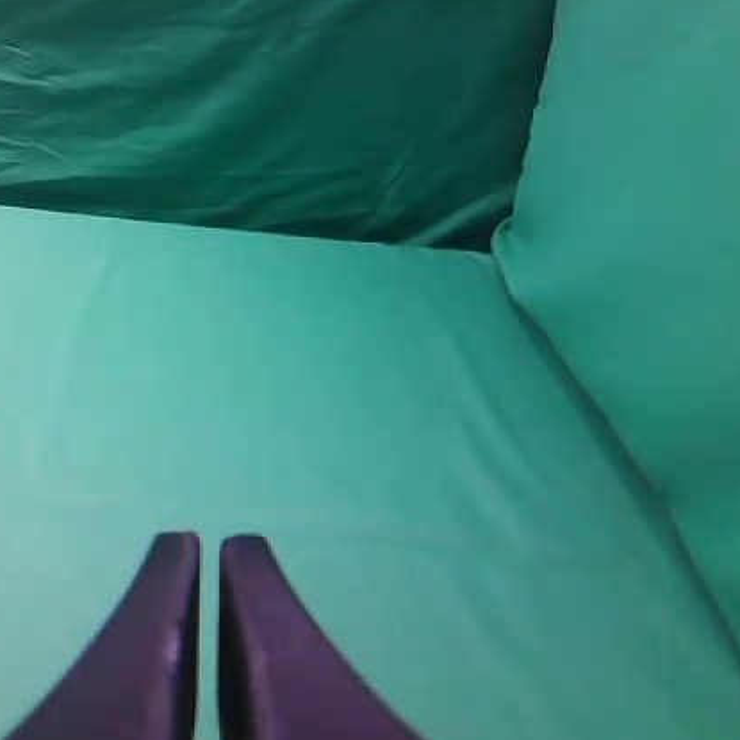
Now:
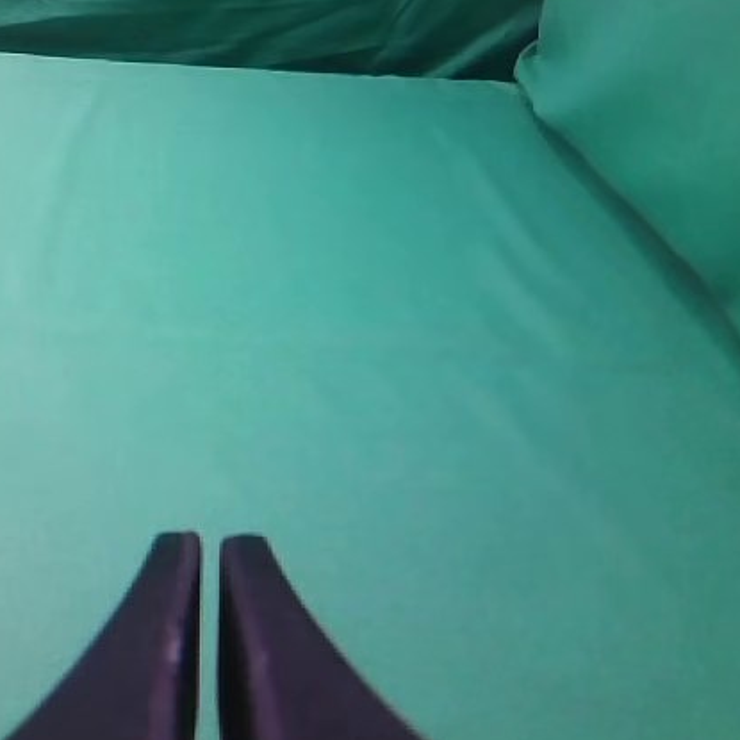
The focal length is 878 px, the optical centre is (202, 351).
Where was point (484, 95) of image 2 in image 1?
[462, 266]
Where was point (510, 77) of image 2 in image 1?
[487, 248]
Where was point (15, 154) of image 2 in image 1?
[35, 320]
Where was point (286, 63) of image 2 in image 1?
[284, 223]
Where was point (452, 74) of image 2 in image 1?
[433, 241]
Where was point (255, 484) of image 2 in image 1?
hidden
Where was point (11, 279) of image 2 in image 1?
[29, 454]
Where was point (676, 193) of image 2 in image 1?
[627, 395]
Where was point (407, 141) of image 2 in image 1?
[391, 315]
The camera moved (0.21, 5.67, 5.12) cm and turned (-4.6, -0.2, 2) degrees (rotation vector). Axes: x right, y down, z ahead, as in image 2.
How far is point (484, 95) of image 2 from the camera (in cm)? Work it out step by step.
In image 1: (462, 266)
Lens distortion: small
Without the rotation = (462, 266) rotated by (4.6, 0.2, -2) degrees = (464, 185)
Disparity in y = 185 − 95 = 90 px
Pixels from centre = 185 − 351 = -166 px
Depth = (focal length × move down − pixels from centre × move ahead) / disparity = (878 × 5.67 − (-166) × 5.12) / 90 = (4978.26 − (-849.92)) / 90 = 5828.18 / 90 = 64.8 cm
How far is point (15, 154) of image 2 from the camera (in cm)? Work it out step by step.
In image 1: (35, 320)
Lens distortion: small
Without the rotation = (35, 320) rotated by (4.6, 0.2, -2) degrees = (35, 255)
Disparity in y = 255 − 154 = 101 px
Pixels from centre = 255 − 351 = -96 px
Depth = (focal length × move down − pixels from centre × move ahead) / disparity = (878 × 5.67 − (-96) × 5.12) / 101 = (4978.26 − (-491.52)) / 101 = 5469.78 / 101 = 54.2 cm
